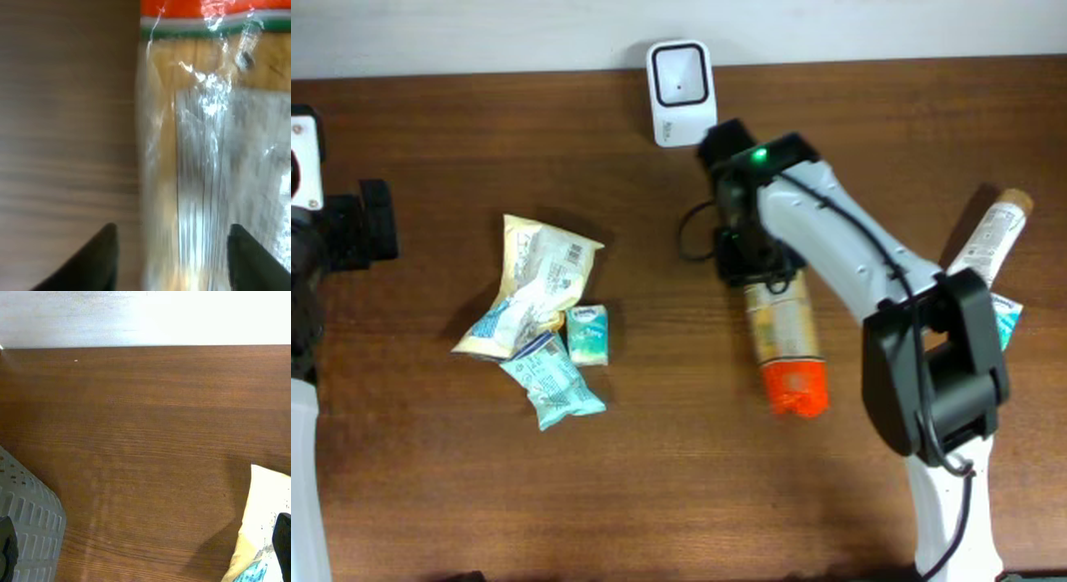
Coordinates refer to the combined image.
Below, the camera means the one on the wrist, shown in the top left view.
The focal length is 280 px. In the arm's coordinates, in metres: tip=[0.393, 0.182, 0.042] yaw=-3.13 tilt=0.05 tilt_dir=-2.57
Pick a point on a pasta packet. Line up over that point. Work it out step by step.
Pasta packet: at (250, 156)
Spot straight below the gripper: (168, 179)
Error right in the picture ≈ 0.037 m
Error up in the picture ≈ 0.013 m
Picture right, in the arm's axes = (cos(yaw), sin(yaw)) = (cos(-3.13), sin(-3.13)) = (-1.000, -0.012)
Picture up, in the arm's axes = (-sin(yaw), cos(yaw)) = (0.012, -1.000)
Move = error right × picture right + error up × picture up = 0.037 × (-1.000, -0.012) + 0.013 × (0.012, -1.000) = (-0.037, -0.013) m
New position = tip + move = (0.393, 0.182) + (-0.037, -0.013) = (0.356, 0.169) m
Length of the move = √((-0.037)² + (-0.013)²) = 0.039 m
Lined up already (within 0.02 m)? 0.039 ≥ 0.02, so no
